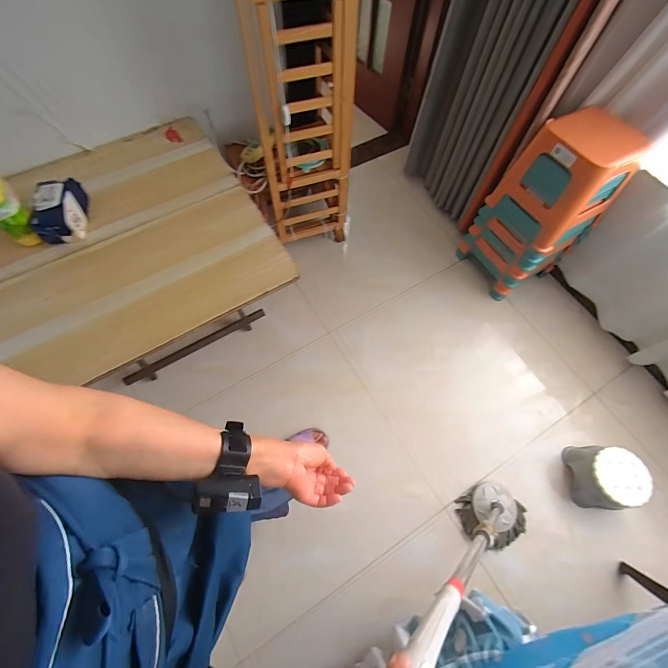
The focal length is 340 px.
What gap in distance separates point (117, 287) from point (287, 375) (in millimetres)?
672

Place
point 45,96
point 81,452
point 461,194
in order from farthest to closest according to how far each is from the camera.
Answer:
1. point 461,194
2. point 45,96
3. point 81,452

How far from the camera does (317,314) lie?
1.42m

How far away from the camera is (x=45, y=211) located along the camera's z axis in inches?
35.05

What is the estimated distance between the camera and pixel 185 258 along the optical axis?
0.98 meters

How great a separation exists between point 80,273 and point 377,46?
1.45 metres

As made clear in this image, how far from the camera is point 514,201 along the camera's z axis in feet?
3.87

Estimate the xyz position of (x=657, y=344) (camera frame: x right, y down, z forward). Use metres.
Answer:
(1.165, 0.037, 1.219)

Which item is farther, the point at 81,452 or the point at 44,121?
the point at 44,121

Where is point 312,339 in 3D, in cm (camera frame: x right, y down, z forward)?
(-9.0, 2.2, 140.6)

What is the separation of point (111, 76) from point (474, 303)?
58.60 inches

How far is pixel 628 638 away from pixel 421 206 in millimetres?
1555

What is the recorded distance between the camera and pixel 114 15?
2.726 feet

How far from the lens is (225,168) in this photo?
1.13 m

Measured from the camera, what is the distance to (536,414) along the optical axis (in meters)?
1.32

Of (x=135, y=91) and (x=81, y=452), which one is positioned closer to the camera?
(x=81, y=452)

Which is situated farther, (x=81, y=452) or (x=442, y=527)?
(x=442, y=527)

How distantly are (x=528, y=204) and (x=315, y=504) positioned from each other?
116.8 centimetres

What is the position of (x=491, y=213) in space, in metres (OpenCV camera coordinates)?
(0.584, -0.446, 1.258)

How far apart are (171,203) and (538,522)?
1.61m

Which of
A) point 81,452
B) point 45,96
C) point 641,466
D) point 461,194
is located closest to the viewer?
point 81,452

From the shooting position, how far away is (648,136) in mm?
984

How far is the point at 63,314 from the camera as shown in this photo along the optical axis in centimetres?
88.6
